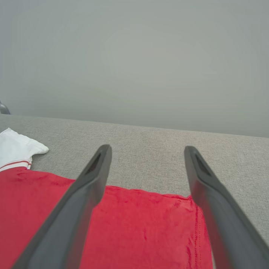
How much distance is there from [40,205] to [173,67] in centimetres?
43.2

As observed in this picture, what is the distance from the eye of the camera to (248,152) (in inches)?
13.08

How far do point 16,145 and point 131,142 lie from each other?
204 mm

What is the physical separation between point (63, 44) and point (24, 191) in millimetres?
438

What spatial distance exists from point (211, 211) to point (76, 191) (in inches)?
2.15

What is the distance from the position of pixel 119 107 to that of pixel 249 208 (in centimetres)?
46.2

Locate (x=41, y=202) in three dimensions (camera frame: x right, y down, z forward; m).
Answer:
(-0.120, 0.088, 0.241)

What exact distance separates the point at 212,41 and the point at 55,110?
56.0 centimetres

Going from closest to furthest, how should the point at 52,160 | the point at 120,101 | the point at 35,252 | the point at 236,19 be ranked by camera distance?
the point at 35,252, the point at 52,160, the point at 236,19, the point at 120,101

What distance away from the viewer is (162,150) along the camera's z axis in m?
0.331

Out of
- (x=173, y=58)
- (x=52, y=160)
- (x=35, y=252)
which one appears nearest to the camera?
(x=35, y=252)

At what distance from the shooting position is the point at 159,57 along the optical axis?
48.3cm

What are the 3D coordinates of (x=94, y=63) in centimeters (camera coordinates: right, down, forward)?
(-11.7, -20.8, 54.0)

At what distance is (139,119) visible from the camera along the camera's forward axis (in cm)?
61.4

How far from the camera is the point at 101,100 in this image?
61.1 cm

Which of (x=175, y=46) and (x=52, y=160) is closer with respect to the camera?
(x=52, y=160)

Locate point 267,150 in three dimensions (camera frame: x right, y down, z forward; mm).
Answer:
(257, 30, 343)

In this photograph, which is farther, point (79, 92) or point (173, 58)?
point (79, 92)

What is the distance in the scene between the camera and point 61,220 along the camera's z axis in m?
0.064

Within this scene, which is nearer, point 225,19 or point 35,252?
point 35,252

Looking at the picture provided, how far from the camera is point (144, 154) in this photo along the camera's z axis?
321mm

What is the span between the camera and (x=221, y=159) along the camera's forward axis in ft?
1.026

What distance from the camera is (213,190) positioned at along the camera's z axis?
7.5 centimetres
